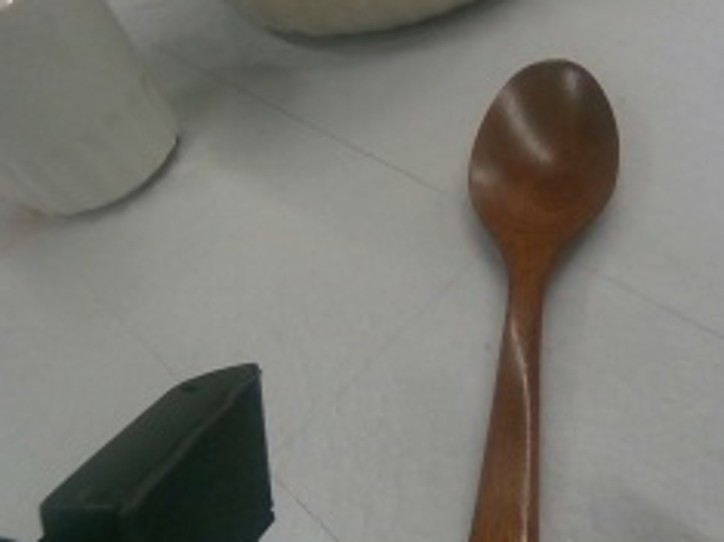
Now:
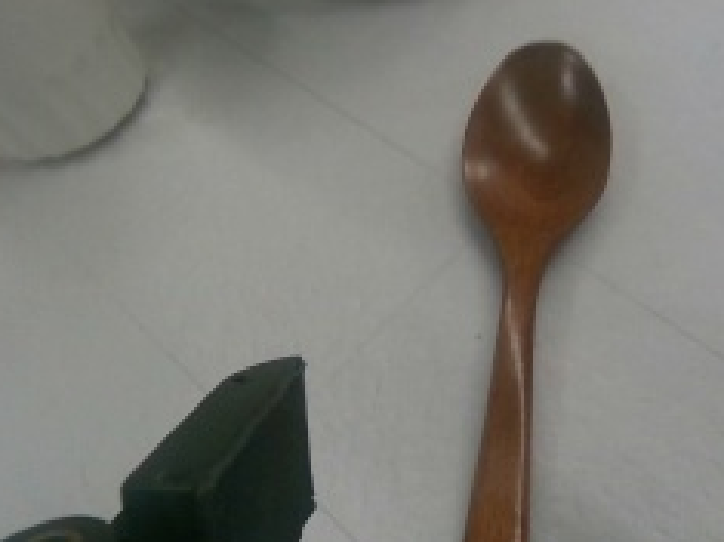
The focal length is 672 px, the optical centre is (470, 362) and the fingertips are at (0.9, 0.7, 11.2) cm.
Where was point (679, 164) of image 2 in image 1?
[693, 166]
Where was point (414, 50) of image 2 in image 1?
[426, 87]
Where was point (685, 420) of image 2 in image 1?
[711, 419]
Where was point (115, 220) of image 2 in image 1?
[141, 261]
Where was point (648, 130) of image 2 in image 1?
[660, 138]
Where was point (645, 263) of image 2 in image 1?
[661, 263]
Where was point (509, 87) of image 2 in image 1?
[515, 103]
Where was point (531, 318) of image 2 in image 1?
[537, 321]
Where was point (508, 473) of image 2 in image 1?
[513, 477]
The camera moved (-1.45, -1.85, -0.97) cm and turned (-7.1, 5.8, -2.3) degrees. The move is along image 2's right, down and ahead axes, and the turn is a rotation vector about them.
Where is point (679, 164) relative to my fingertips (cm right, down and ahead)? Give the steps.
Same point in image 1: (693, 166)
Lens distortion: small
Corrected for the turn = (693, 166) rotated by (7.1, -5.8, 2.3) degrees = (637, 87)
Parallax in y = 87 − 164 = -77 px
Pixels from centre = 87 − 362 = -275 px
Depth = (focal length × move down − pixels from centre × move ahead) ÷ parallax = (672 × (-1.85) − (-275) × (-0.97)) ÷ (-77) = (-1243.2 − 266.75) ÷ (-77) = -1509.95 ÷ (-77) = 19.6 cm
Right of the camera = (x − centre x) × depth ÷ focal length = (679 − 470) × 19.6 ÷ 672 = 6.1 cm
Down from the camera = (y − centre y) × depth ÷ focal length = (164 − 362) × 19.6 ÷ 672 = -5.8 cm
Offset = (right, down, depth) − fingertips = (6.1, -5.8, 19.6) − (0.9, 0.7, 11.2) = (5.2, -6.5, 8.4) cm
Between the fingers? no
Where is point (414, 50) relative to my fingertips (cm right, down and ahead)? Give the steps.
Same point in image 1: (426, 87)
Lens distortion: small
Corrected for the turn = (426, 87) rotated by (7.1, -5.8, 2.3) degrees = (366, -23)
Parallax in y = -23 − 50 = -73 px
Pixels from centre = -23 − 362 = -385 px
Depth = (focal length × move down − pixels from centre × move ahead) ÷ parallax = (672 × (-1.85) − (-385) × (-0.97)) ÷ (-73) = (-1243.2 − 373.45) ÷ (-73) = -1616.65 ÷ (-73) = 22.1 cm
Right of the camera = (x − centre x) × depth ÷ focal length = (414 − 470) × 22.1 ÷ 672 = -1.8 cm
Down from the camera = (y − centre y) × depth ÷ focal length = (50 − 362) × 22.1 ÷ 672 = -10.3 cm
Offset = (right, down, depth) − fingertips = (-1.8, -10.3, 22.1) − (0.9, 0.7, 11.2) = (-2.7, -11.0, 10.9) cm
Between the fingers? no
